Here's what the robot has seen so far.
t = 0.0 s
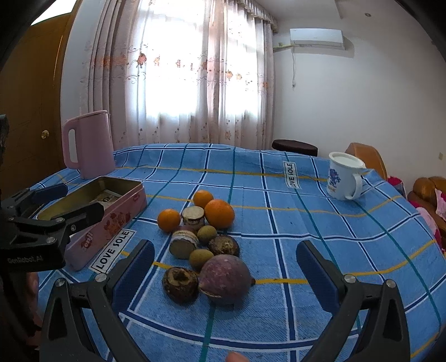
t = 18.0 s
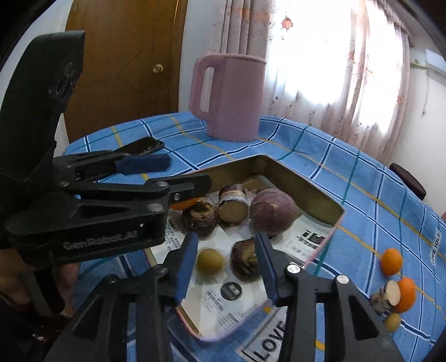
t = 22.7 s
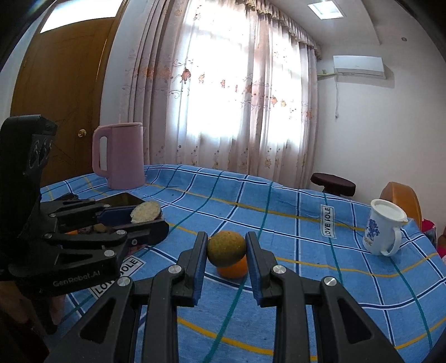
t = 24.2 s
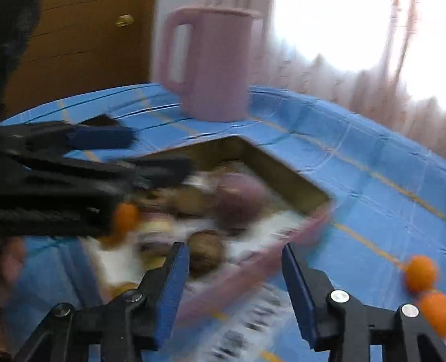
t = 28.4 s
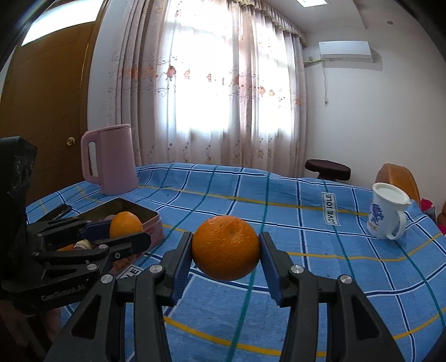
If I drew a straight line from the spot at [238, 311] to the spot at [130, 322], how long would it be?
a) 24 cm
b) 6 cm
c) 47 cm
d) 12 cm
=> d)
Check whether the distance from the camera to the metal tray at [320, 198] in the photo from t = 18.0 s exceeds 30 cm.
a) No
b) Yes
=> a)
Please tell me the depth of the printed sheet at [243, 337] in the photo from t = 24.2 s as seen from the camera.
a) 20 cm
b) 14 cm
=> b)
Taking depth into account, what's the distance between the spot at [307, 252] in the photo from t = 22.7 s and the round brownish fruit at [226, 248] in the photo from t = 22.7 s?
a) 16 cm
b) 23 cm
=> b)
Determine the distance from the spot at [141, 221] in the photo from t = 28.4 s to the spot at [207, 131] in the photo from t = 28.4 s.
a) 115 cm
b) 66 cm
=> a)
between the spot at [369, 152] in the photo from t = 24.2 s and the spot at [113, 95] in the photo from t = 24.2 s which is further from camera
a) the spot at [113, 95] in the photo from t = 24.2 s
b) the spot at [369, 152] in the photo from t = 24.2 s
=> a)
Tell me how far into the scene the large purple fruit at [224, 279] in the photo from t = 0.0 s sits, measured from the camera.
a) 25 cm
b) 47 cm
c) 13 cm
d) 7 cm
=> c)
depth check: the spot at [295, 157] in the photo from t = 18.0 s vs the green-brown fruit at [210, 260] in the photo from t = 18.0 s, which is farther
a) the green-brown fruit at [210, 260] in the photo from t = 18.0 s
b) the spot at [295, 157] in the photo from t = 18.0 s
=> b)
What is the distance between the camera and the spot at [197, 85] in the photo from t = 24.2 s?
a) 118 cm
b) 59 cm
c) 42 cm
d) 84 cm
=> c)
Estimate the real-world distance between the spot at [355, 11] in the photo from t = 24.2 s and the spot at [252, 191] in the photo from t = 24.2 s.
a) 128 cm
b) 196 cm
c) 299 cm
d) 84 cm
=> a)
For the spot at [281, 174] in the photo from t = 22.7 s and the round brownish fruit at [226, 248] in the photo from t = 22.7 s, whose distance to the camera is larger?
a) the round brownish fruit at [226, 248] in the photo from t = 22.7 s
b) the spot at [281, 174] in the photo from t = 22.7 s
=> b)
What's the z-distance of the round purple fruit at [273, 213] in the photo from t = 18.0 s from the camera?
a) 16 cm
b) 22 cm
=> a)
